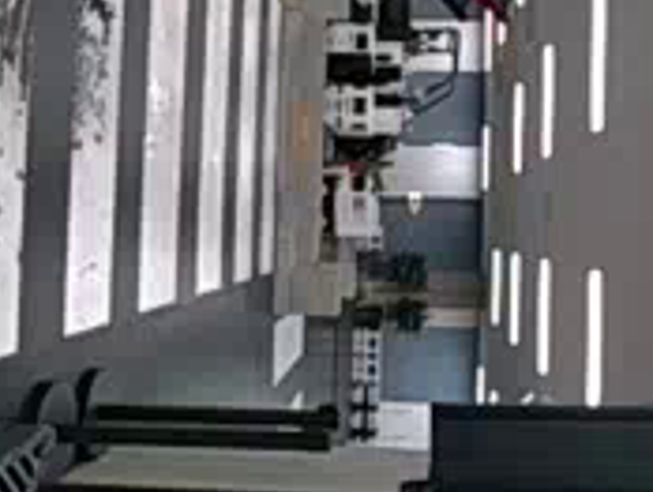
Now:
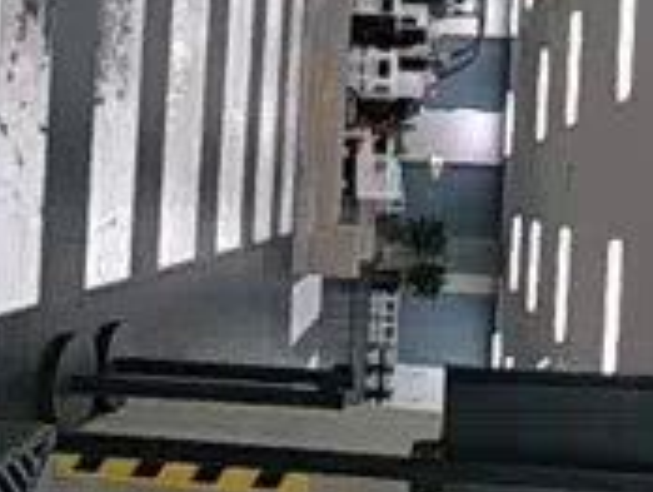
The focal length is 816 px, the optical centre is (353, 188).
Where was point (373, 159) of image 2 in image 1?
[352, 196]
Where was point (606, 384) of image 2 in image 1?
[590, 417]
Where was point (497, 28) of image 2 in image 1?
[471, 63]
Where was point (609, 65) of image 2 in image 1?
[583, 97]
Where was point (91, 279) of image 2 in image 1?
[71, 326]
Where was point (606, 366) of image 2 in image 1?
[590, 398]
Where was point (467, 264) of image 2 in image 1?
[448, 299]
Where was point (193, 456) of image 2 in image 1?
out of view
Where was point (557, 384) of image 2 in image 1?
[542, 419]
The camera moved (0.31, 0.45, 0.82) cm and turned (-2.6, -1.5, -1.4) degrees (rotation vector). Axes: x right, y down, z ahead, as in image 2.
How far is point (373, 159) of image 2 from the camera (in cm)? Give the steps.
Match in image 1: (352, 196)
Lens distortion: small
With the camera's turn undone = (352, 196) rotated by (2.6, 1.5, 1.4) degrees = (374, 159)
Parallax in x = 374 − 373 = 1 px, too small to triangulate
Depth by eye ≈ 957.2 cm
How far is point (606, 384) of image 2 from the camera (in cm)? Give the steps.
Match in image 1: (590, 417)
Lens distortion: small
With the camera's turn undone = (590, 417) rotated by (2.6, 1.5, 1.4) degrees = (605, 385)
Parallax in x = 605 − 606 = -1 px, too small to triangulate
Depth by eye ≈ 176.3 cm
